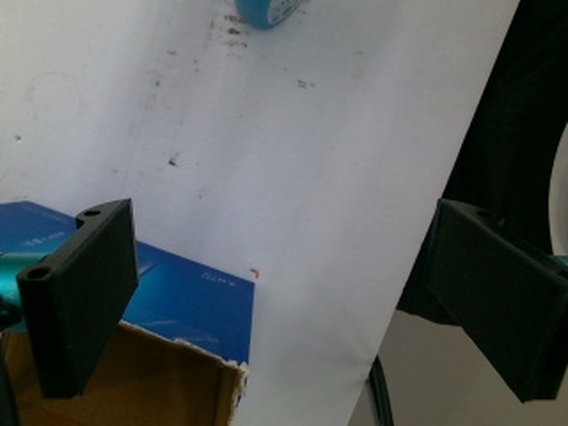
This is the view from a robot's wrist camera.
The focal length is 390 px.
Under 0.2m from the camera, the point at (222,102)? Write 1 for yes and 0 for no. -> 0
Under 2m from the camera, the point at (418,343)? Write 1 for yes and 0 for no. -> 1
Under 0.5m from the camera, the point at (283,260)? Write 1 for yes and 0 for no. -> 1
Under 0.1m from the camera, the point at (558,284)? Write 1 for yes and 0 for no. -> 1
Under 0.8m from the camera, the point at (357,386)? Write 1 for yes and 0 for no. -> 1
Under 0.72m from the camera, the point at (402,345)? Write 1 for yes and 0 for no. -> 0
